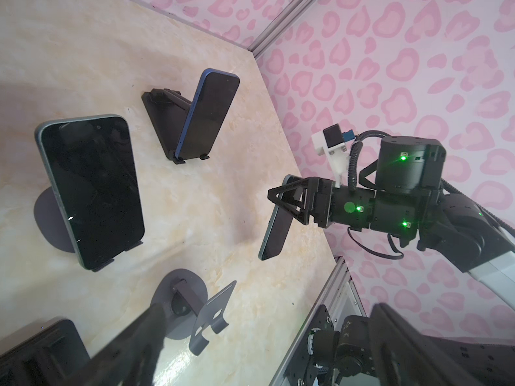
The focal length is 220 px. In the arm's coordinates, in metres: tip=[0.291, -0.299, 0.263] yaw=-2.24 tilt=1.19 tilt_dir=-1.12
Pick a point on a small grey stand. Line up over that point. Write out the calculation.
Small grey stand: at (181, 295)
Where the gripper would land: (94, 324)
Error right in the image ≈ 0.083 m
Error up in the image ≈ 0.032 m
Image right, in the arm's axes = (cos(yaw), sin(yaw)) = (cos(-2.24), sin(-2.24)) = (-0.620, -0.784)
Image up, in the arm's axes = (-sin(yaw), cos(yaw)) = (0.784, -0.620)
Move = error right × image right + error up × image up = 0.083 × (-0.620, -0.784) + 0.032 × (0.784, -0.620) = (-0.026, -0.085) m
Goal = tip + move = (0.291, -0.299) + (-0.026, -0.085) = (0.265, -0.384) m
Distance to move = √((-0.026)² + (-0.085)²) = 0.089 m
Lined up before moving (within 0.02 m)? 0.089 ≥ 0.02, so no
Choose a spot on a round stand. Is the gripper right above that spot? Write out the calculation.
Round stand: at (47, 213)
Where the gripper would land: (94, 324)
Error right in the image ≈ -0.078 m
Error up in the image ≈ 0.099 m
Image right, in the arm's axes = (cos(yaw), sin(yaw)) = (cos(-2.24), sin(-2.24)) = (-0.620, -0.784)
Image up, in the arm's axes = (-sin(yaw), cos(yaw)) = (0.784, -0.620)
Move = error right × image right + error up × image up = -0.078 × (-0.620, -0.784) + 0.099 × (0.784, -0.620) = (0.126, 0.000) m
Goal = tip + move = (0.291, -0.299) + (0.126, 0.000) = (0.417, -0.299) m
Distance to move = √(0.126² + 0.000²) = 0.126 m
Lined up (within 0.02 m)? 0.126 ≥ 0.02, so no
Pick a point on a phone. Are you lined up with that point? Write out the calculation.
Phone: at (86, 149)
Where the gripper would land: (94, 324)
Error right in the image ≈ -0.075 m
Error up in the image ≈ 0.126 m
Image right, in the arm's axes = (cos(yaw), sin(yaw)) = (cos(-2.24), sin(-2.24)) = (-0.620, -0.784)
Image up, in the arm's axes = (-sin(yaw), cos(yaw)) = (0.784, -0.620)
Move = error right × image right + error up × image up = -0.075 × (-0.620, -0.784) + 0.126 × (0.784, -0.620) = (0.145, -0.019) m
Goal = tip + move = (0.291, -0.299) + (0.145, -0.019) = (0.436, -0.318) m
Distance to move = √(0.145² + (-0.019)²) = 0.146 m
Lined up (within 0.02 m)? 0.146 ≥ 0.02, so no
